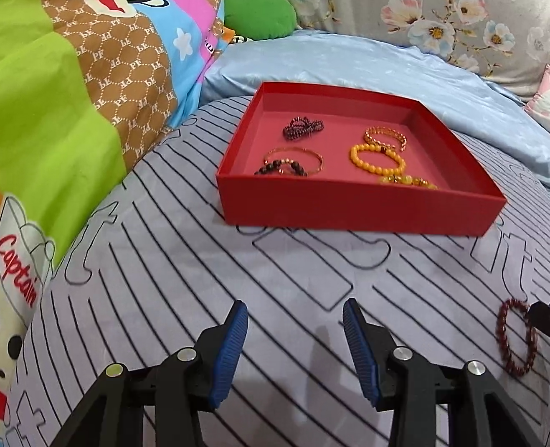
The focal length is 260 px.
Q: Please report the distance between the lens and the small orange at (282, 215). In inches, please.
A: The camera can't see the small orange from here.
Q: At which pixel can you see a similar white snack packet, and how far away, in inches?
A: I'd need a view that shows the similar white snack packet, and this one doesn't.
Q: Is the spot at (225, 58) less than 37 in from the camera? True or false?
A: True.
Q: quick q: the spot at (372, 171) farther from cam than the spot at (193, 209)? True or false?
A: True.
